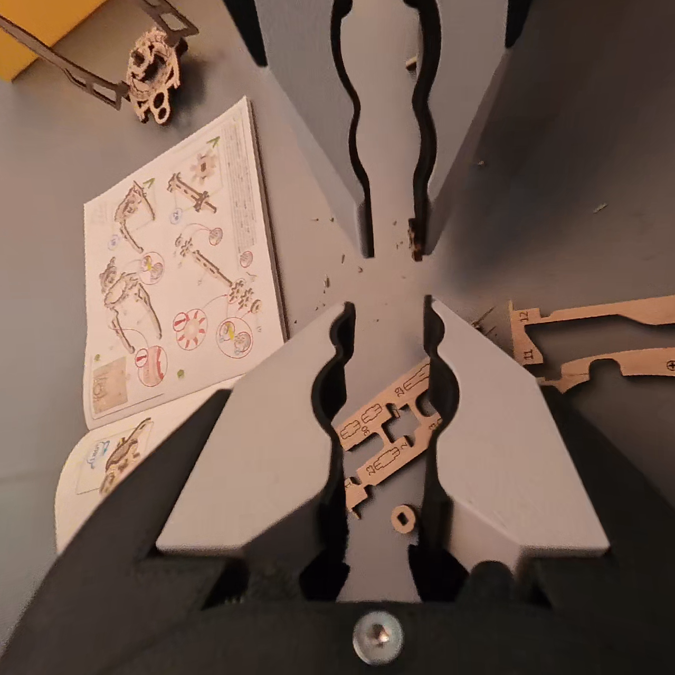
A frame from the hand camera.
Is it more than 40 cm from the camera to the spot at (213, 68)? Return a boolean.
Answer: false
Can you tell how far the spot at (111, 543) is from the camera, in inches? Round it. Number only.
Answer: 3
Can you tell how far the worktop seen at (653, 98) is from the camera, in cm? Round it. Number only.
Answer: 14
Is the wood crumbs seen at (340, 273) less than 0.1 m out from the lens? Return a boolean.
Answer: false
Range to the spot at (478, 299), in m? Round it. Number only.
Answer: 0.16
